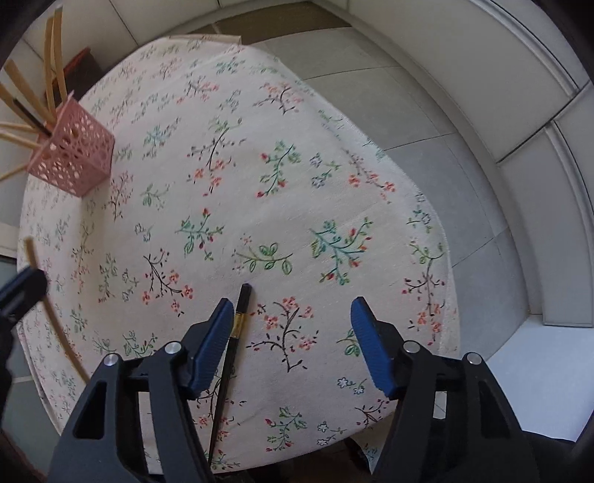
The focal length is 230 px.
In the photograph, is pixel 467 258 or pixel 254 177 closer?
pixel 254 177

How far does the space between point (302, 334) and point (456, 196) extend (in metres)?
0.50

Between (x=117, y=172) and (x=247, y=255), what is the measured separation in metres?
0.19

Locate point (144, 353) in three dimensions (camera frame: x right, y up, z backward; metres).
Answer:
(-0.135, -0.099, -0.159)

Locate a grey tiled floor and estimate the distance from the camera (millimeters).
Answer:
(426, 111), 479 millimeters

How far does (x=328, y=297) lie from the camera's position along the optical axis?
160 mm

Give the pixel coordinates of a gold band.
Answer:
(237, 325)

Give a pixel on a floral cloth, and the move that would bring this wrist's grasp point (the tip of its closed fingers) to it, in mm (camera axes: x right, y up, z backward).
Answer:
(281,178), offset (-10, 90, -49)

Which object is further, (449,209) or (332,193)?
(449,209)

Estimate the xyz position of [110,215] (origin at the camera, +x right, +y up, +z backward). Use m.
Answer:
(-0.195, 0.032, -0.186)

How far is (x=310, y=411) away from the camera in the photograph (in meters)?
0.14

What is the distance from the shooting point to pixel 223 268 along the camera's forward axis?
0.17m

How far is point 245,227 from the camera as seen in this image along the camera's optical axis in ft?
0.56

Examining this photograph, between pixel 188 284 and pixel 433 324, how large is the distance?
0.654 ft

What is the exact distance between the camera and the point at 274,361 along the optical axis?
0.15m

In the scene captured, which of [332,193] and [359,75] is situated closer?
[332,193]

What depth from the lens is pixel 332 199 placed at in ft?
0.56

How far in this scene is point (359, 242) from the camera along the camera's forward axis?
0.16 metres

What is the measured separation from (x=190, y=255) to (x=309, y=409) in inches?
6.15

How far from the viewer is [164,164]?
19.0cm
